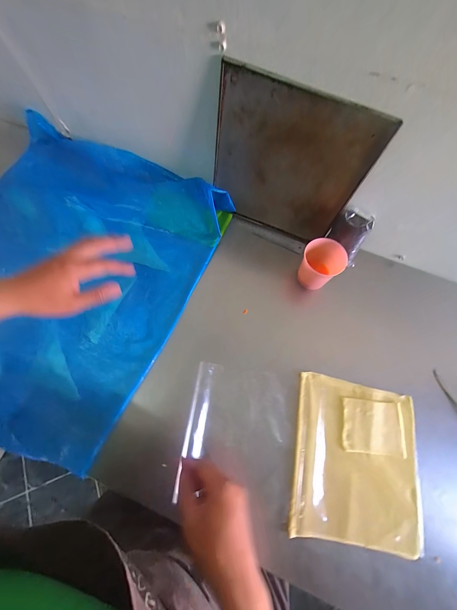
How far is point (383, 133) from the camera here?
33.1 centimetres

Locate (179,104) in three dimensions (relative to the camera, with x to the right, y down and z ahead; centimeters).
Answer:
(-8.5, -35.0, 42.2)

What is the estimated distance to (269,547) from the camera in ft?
1.181

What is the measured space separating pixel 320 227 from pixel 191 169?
16.59 inches

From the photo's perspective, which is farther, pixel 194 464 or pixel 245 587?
pixel 194 464

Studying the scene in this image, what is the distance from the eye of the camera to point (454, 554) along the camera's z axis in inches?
14.38

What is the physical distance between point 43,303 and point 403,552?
62.1 centimetres

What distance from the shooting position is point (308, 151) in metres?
0.383

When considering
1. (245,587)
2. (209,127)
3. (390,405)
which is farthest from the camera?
(209,127)

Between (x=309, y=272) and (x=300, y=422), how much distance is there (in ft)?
0.875

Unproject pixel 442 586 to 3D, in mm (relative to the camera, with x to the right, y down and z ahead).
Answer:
(311, 410, 352)

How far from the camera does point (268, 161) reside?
0.413 meters

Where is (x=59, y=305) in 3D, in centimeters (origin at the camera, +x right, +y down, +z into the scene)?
(-22.6, 0.1, 32.3)

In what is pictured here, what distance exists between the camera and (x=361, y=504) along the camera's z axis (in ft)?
1.238

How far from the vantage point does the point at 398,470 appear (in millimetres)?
393

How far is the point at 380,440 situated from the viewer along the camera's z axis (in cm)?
40.7

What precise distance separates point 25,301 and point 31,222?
357 mm

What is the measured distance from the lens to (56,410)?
0.418 meters

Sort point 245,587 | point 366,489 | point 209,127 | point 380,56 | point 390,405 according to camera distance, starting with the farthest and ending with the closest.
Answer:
point 209,127
point 390,405
point 366,489
point 380,56
point 245,587

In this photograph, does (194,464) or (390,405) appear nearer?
(194,464)

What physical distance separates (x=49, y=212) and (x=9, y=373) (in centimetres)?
34.8

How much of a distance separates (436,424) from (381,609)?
0.926 feet
